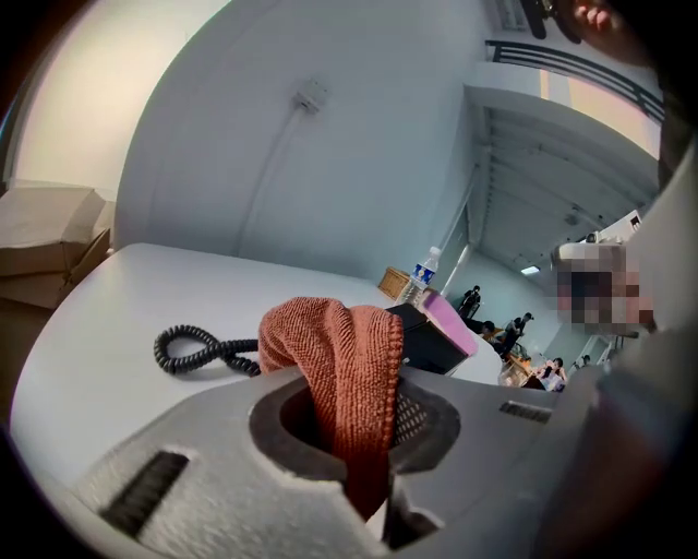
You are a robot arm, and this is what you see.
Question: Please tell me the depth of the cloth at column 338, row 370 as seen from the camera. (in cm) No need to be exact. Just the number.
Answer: 8

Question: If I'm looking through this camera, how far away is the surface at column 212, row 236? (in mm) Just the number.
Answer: 367

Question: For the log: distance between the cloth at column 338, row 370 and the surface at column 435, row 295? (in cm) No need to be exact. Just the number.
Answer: 57

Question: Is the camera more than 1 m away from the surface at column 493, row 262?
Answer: yes

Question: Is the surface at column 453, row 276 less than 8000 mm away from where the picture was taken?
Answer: yes

